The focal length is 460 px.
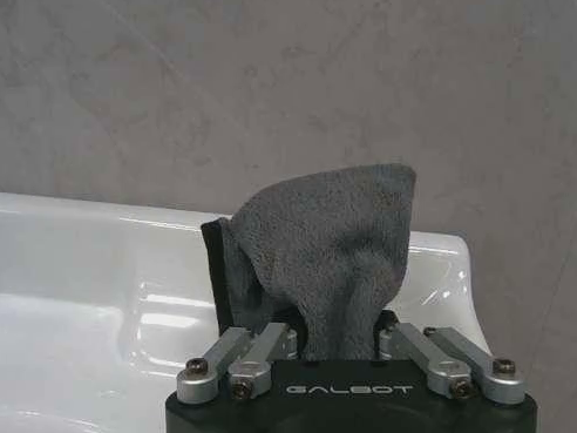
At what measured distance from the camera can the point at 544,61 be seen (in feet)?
0.794

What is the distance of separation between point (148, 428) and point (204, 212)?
0.426 feet

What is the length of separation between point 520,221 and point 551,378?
0.561ft

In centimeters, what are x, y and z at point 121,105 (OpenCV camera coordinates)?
(-10.0, -6.7, 27.6)

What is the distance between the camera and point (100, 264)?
0.296m

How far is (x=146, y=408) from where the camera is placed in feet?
0.819

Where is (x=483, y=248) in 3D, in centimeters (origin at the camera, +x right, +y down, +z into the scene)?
(13.0, 2.1, 29.3)

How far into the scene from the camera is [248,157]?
282 mm

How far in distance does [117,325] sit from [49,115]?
5.43 inches

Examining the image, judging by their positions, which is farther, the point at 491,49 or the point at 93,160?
the point at 93,160

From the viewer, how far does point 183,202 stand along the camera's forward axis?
0.981 ft

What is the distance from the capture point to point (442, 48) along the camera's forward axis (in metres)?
0.245

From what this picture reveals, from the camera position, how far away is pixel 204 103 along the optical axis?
27.1 centimetres

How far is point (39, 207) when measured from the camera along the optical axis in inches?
11.63

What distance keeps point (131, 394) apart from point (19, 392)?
0.059 meters

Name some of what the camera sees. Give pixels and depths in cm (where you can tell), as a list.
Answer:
- dark grey towel (328,252)
- washbasin (48,235): 29.2 cm

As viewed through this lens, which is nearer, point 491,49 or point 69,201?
point 491,49
